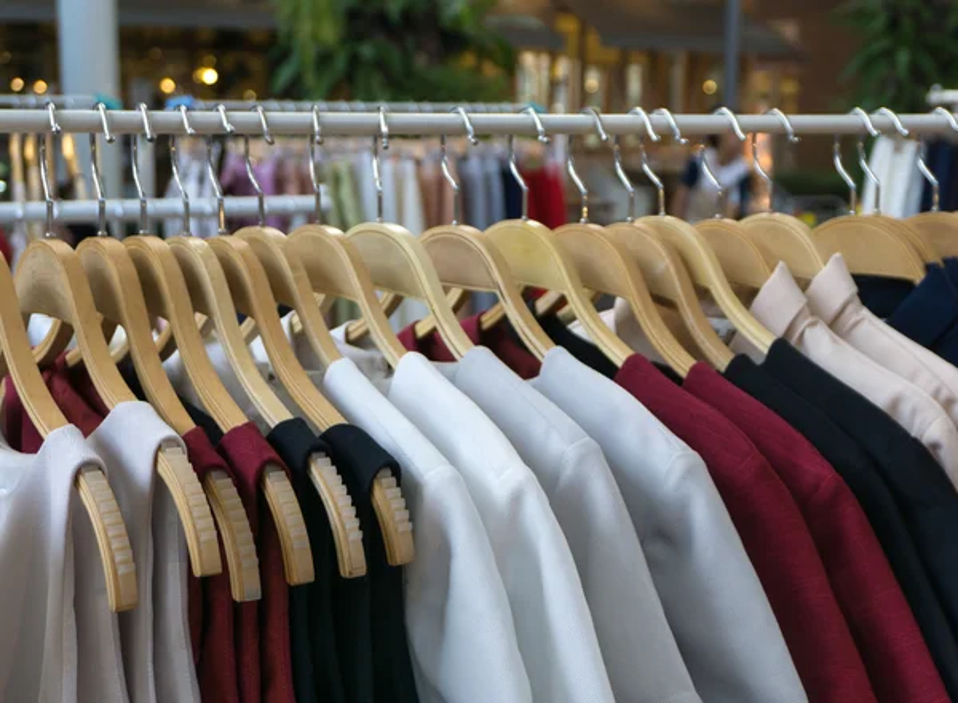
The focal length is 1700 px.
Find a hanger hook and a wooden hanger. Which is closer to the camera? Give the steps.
Hanger hook: pixel (45, 168), depth ≈ 112.6 cm
Wooden hanger: pixel (150, 374), depth ≈ 100.8 cm
Comparison: 100.8 < 112.6
Closer: wooden hanger
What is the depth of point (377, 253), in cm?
114.6
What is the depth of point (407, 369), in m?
1.03
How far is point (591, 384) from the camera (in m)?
1.04
